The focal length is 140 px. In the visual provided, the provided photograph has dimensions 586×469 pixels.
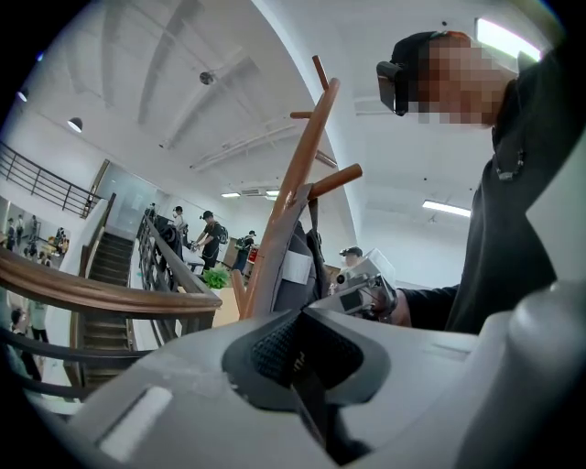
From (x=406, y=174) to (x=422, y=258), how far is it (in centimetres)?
215.7

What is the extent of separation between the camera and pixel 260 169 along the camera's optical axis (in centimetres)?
354.8

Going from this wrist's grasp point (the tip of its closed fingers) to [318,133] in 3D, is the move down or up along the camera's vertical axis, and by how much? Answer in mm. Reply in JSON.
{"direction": "up", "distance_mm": 225}

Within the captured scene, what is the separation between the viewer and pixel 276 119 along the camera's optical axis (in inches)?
75.61

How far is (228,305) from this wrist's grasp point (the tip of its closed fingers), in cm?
120.1

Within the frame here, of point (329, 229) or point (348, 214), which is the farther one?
point (329, 229)

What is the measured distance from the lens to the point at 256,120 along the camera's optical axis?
2026mm

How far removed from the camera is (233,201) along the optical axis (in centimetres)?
562.7

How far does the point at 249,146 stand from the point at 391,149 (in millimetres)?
2798

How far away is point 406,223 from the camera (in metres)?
3.130

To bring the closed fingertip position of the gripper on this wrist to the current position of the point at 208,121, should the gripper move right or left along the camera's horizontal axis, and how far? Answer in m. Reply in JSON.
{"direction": "left", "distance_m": 1.901}

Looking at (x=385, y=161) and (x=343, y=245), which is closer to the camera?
(x=385, y=161)

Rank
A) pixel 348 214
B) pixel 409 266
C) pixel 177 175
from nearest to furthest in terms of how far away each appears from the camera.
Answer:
pixel 348 214, pixel 409 266, pixel 177 175

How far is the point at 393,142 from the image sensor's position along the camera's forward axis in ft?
5.590

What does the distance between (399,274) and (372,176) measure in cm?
246.6

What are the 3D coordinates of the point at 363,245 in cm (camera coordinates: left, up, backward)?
(-182.3, -22.3, -350.3)

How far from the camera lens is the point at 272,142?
2430 mm

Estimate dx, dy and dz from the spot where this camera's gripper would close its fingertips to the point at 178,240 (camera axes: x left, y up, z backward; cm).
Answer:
(141.6, 1.0, -124.5)

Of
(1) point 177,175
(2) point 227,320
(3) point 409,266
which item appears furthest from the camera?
(1) point 177,175

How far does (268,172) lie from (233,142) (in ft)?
3.980

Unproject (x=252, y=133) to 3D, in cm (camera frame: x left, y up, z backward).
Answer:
(88.5, 208.9, -233.5)

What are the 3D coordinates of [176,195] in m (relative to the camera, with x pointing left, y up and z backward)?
(4.352, 1.499, -3.983)

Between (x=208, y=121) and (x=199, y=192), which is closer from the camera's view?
(x=208, y=121)

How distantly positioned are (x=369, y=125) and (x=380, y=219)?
2538mm

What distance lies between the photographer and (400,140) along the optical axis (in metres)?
1.609

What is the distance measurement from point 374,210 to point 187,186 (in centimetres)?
639.7

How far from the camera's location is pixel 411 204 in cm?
284.9
